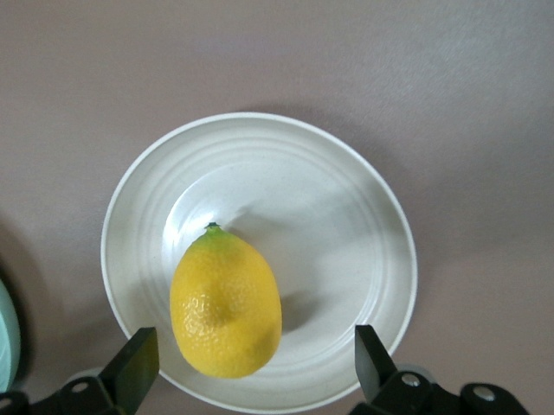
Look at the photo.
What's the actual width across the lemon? About 6.1 cm
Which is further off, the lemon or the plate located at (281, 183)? The plate
